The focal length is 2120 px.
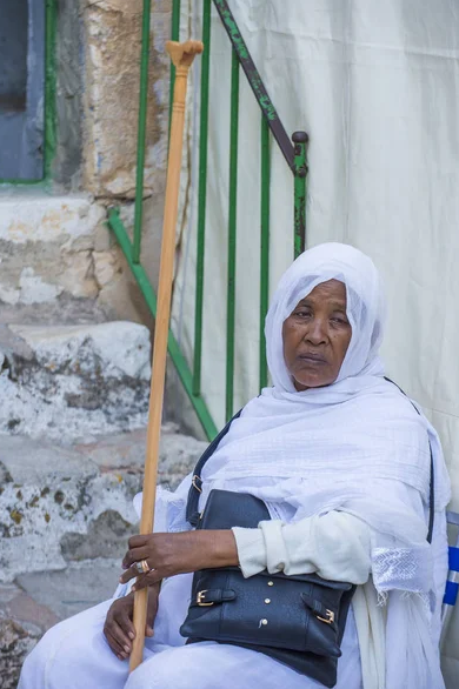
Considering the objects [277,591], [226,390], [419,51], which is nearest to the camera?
[277,591]

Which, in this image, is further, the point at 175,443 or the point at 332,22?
the point at 175,443

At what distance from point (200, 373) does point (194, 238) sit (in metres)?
0.42

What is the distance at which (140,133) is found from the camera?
6.65 m

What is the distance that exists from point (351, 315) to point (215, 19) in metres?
2.01

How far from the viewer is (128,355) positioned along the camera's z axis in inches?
255

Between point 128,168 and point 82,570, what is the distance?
1475 mm

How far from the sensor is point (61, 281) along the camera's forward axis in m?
6.78

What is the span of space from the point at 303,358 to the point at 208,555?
624 mm

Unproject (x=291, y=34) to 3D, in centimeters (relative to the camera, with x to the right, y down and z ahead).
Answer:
(17, -84, 574)

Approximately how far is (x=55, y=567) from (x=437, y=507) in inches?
67.8

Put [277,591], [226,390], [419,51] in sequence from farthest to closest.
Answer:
[226,390] → [419,51] → [277,591]

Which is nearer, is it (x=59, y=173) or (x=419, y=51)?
(x=419, y=51)

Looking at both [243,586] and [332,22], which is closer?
[243,586]

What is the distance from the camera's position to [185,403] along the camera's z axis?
678 centimetres

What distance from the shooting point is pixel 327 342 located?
15.1ft

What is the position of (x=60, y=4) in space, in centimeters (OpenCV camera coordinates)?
(-55, -111, 693)

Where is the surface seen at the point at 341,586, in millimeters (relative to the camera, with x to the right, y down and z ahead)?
(219, 471, 4134)

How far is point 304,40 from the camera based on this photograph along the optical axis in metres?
5.66

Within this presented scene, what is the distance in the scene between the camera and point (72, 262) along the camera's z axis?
679cm

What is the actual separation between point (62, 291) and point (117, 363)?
1.49 ft

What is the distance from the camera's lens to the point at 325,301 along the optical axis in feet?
15.1

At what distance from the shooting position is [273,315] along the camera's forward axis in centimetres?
478
